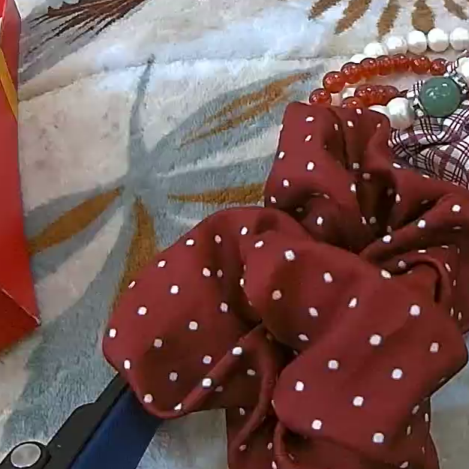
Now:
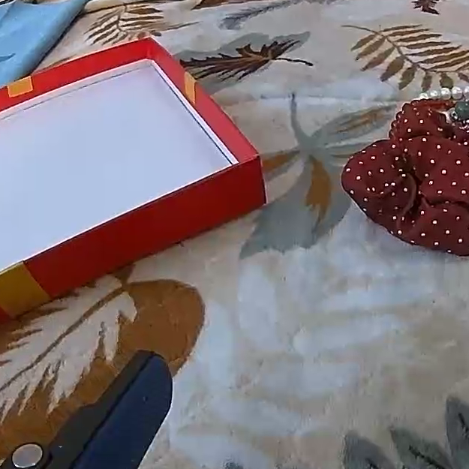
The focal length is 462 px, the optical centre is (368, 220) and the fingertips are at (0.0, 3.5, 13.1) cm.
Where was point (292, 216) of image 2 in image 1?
[81, 355]
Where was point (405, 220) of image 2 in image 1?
[247, 451]
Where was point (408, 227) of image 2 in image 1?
[253, 467]
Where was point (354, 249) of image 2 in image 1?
[173, 458]
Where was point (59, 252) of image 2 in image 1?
out of view
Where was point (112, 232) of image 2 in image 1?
out of view
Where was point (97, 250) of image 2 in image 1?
out of view
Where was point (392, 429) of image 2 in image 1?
out of view
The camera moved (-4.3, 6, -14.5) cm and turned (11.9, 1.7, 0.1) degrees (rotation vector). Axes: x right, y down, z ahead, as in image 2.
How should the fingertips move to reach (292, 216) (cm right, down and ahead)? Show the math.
Match in image 1: (81, 355)
Lens distortion: too large to triangulate
Depth ≈ 23.5 cm
Right of the camera = (x - centre x) * depth / focal length = (292 - 368) * 23.5 / 462 = -3.9 cm
Down from the camera = (y - centre y) * depth / focal length = (216 - 220) * 23.5 / 462 = -0.2 cm
Offset = (right, down, depth) - fingertips = (-3.9, -0.2, 23.5) - (0.0, 3.5, 13.1) = (-3.9, -3.7, 10.4) cm
Between the fingers? no
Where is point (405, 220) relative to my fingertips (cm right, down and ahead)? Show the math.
Match in image 1: (247, 451)
Lens distortion: noticeable, but triangulation still works here
Corrected for the turn = (247, 451) rotated by (-11.9, -1.7, -0.1) degrees = (214, 590)
Parallax in y = 590 - 220 = 370 px
Pixels from centre = 590 - 220 = 370 px
Depth = (focal length * move down - pixels from centre * move ahead) / parallax = (462 * 6 - 370 * (-14.5)) / 370 = (2772 - (-5365)) / 370 = 8137 / 370 = 22.0 cm
Right of the camera = (x - centre x) * depth / focal length = (405 - 368) * 22.0 / 462 = 1.8 cm
Down from the camera = (y - centre y) * depth / focal length = (220 - 220) * 22.0 / 462 = 0.0 cm
Offset = (right, down, depth) - fingertips = (1.8, 0.0, 22.0) - (0.0, 3.5, 13.1) = (1.8, -3.5, 8.9) cm
Between the fingers? no
